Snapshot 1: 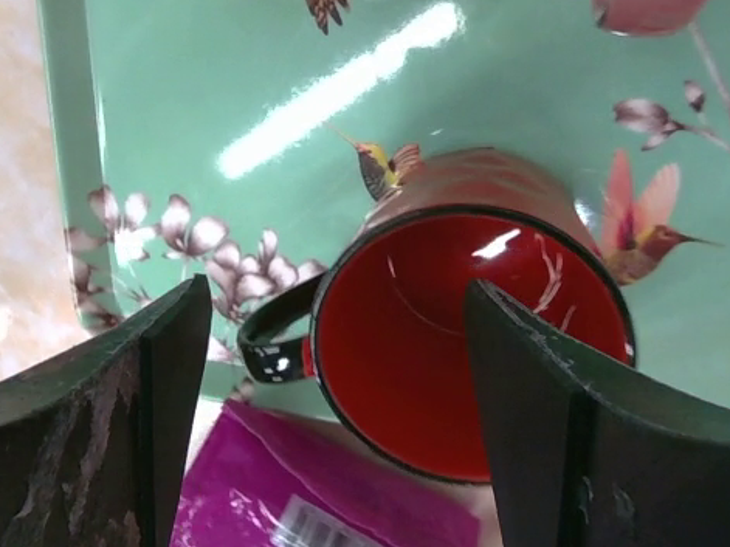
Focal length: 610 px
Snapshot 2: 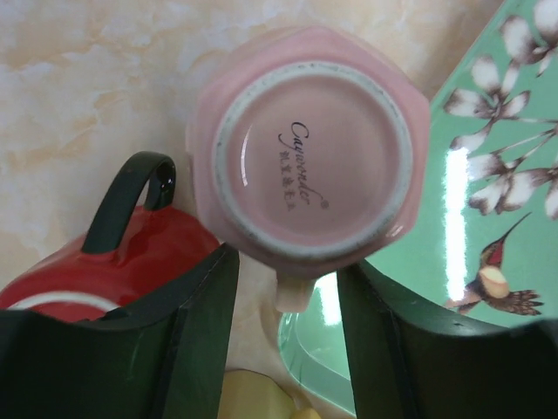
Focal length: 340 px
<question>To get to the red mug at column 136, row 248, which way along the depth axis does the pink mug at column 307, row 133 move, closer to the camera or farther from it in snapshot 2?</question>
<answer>farther</answer>
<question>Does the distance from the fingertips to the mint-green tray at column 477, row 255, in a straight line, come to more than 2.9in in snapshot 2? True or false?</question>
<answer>True.</answer>
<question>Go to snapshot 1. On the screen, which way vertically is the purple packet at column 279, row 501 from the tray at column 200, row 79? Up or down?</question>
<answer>down</answer>
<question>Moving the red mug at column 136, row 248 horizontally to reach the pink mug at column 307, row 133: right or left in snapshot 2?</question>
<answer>right</answer>
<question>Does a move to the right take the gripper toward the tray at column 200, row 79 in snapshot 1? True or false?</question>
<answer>False.</answer>
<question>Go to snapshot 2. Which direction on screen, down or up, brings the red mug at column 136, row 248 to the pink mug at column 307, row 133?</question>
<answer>up</answer>
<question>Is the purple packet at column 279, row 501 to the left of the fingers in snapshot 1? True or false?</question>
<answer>True.</answer>
